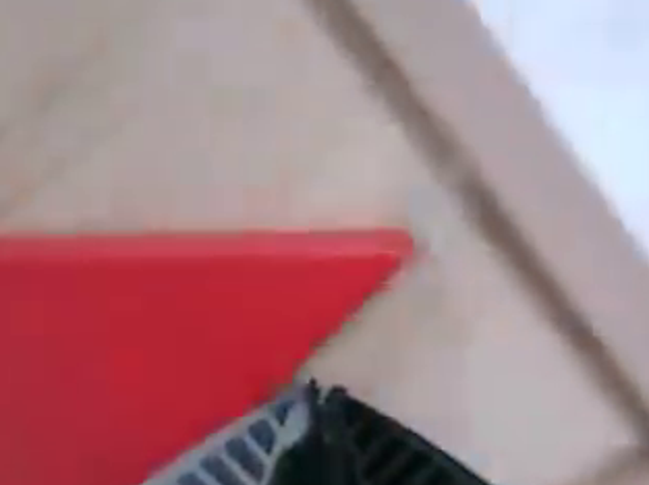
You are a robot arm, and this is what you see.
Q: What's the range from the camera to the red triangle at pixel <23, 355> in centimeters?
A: 11.1 cm
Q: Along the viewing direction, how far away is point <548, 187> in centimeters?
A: 10.3 cm
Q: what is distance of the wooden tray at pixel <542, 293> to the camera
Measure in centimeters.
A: 10.9 cm
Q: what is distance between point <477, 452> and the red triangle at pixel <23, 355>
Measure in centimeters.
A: 5.6 cm
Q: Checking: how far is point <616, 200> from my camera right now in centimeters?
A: 11.1 cm
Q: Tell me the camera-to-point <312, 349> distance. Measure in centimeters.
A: 11.0 cm
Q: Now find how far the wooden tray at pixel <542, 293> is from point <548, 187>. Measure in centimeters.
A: 1.3 cm
